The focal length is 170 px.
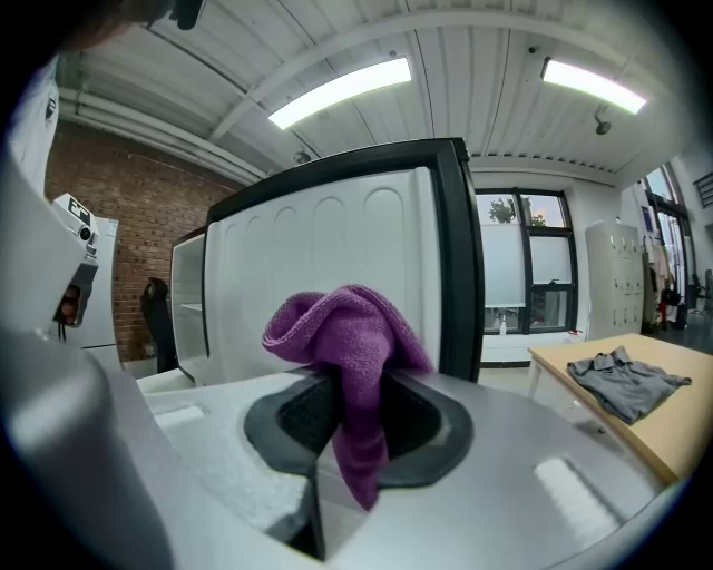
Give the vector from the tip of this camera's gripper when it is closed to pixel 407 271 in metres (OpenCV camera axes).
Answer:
(0.048, -0.062, 0.035)

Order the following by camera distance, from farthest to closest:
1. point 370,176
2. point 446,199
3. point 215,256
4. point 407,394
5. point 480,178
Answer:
point 480,178, point 215,256, point 370,176, point 446,199, point 407,394

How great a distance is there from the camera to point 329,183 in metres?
0.165

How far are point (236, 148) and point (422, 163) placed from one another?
247.9 centimetres

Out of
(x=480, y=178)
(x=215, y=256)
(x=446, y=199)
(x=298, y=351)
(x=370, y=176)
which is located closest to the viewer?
(x=298, y=351)

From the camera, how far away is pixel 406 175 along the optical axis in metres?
0.140

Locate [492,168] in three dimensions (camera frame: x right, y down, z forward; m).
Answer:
(1.706, -1.452, 1.565)

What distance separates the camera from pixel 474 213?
117mm

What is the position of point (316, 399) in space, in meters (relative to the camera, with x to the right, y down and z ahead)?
(-0.021, 0.057, 0.071)

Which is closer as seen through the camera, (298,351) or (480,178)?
(298,351)

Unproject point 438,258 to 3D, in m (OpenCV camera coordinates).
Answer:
(0.061, -0.018, 0.123)

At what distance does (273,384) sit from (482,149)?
8.936 ft

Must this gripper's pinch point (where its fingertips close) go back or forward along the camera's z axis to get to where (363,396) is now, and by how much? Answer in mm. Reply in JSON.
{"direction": "back", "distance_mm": 23}

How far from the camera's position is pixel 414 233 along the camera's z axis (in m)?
0.137

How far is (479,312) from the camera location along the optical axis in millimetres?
116

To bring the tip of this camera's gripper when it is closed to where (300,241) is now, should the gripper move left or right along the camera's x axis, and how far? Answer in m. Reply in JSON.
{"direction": "left", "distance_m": 0.059}

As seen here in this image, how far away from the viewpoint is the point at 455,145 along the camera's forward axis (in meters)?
0.119

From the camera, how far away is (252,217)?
0.204m

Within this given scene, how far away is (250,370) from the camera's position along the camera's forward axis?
206 mm

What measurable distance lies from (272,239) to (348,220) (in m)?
0.103

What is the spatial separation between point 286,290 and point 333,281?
6.2 cm

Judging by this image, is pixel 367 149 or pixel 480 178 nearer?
pixel 367 149

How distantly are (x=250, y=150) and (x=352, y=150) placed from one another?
245.7cm

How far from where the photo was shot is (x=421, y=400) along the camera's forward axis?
2.36 inches

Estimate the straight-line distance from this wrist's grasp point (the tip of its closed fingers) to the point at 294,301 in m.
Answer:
0.054

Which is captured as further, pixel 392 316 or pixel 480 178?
pixel 480 178

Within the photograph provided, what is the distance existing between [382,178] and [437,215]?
65 mm
